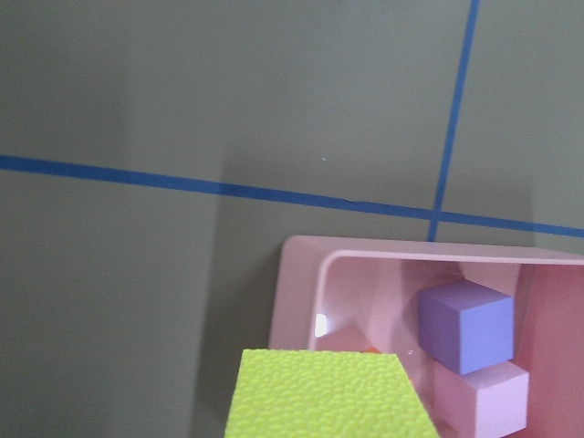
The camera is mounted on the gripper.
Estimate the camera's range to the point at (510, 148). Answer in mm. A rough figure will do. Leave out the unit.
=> 436
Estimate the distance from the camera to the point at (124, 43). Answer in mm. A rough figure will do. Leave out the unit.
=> 302
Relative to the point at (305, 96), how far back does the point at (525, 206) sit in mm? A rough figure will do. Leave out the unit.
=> 103
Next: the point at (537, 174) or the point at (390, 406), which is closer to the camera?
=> point at (390, 406)
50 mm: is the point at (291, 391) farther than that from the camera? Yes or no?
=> yes
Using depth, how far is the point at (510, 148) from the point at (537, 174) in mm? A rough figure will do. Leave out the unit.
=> 50
